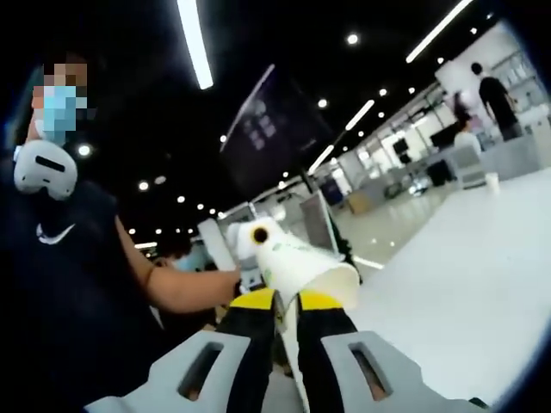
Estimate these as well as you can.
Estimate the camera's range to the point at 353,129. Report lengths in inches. The camera sees the point at 353,129 at a depth of 201.3 in.
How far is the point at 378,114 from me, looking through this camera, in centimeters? In camera coordinates, the point at 378,114 has a depth of 458.9 cm.
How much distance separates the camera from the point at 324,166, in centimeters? Measured from the camera, the point at 324,166 is 577.5 cm away.
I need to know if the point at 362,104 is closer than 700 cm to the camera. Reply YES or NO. YES
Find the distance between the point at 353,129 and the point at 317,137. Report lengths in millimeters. A straight line from the point at 353,129 to the point at 317,137 would be 5565 mm long.
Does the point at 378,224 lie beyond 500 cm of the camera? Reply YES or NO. NO
